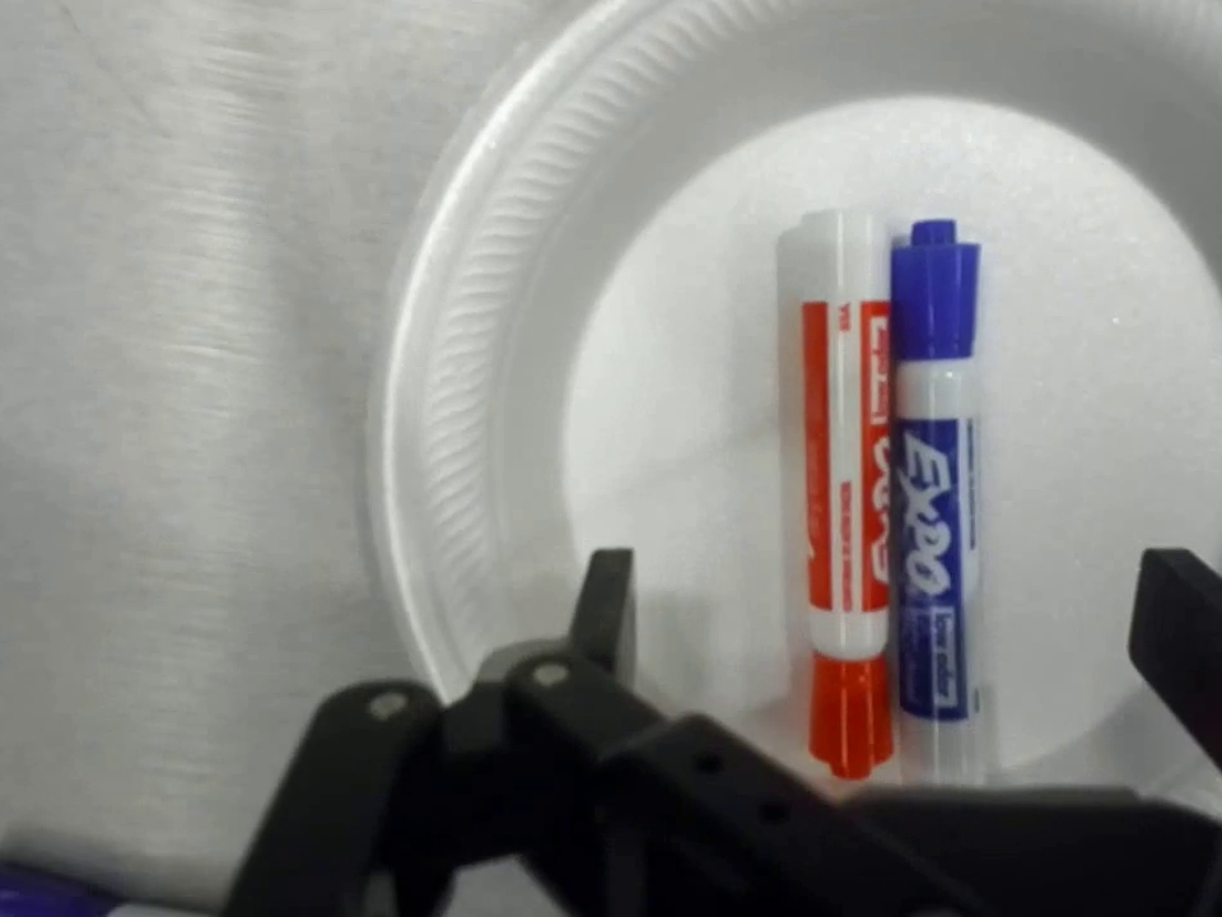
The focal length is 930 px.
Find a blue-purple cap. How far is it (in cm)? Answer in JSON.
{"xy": [936, 263], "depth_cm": 18.6}
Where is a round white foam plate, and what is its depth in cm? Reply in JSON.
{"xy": [1169, 148], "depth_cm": 19.7}
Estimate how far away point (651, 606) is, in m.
0.208
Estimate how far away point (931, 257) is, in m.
0.186
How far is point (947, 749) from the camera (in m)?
0.201
